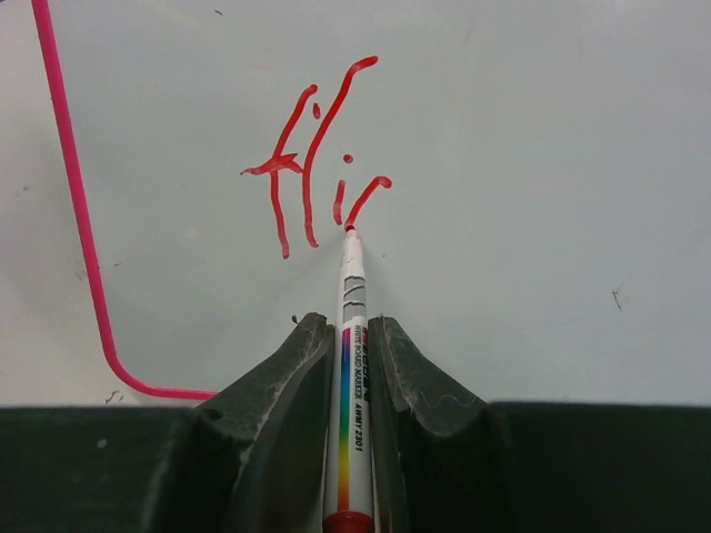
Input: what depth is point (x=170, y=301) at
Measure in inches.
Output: 9 inches
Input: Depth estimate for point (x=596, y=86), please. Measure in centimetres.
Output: 17 centimetres
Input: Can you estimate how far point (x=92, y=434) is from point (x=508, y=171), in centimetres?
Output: 18 centimetres
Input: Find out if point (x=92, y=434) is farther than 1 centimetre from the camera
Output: yes
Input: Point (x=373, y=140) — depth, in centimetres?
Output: 19 centimetres
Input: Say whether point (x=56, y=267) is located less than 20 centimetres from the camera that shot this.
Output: no
